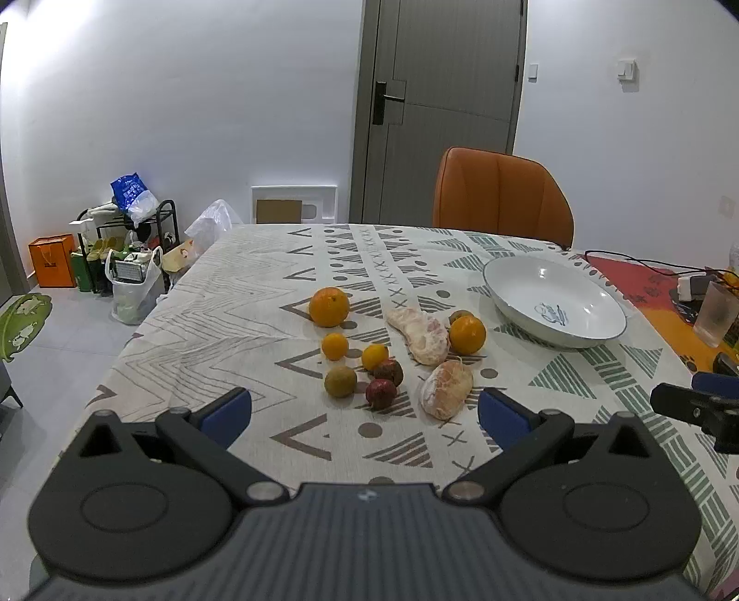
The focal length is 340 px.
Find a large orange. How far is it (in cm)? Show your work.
Pixel: (329, 303)
Opposite edges: (308, 307), (348, 307)
Apparent size = 348 - 308 = 40 px
True size ≈ 4.2 cm
Distance from the camera = focal length · true size / apparent size = 340 · 4.2 / 40 = 35.7 cm
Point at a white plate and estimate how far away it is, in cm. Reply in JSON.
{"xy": [550, 299], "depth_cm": 45.3}
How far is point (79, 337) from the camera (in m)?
1.360
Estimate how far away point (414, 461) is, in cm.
23.2
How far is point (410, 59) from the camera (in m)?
1.434
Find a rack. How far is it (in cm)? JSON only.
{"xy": [165, 209], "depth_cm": 166.8}
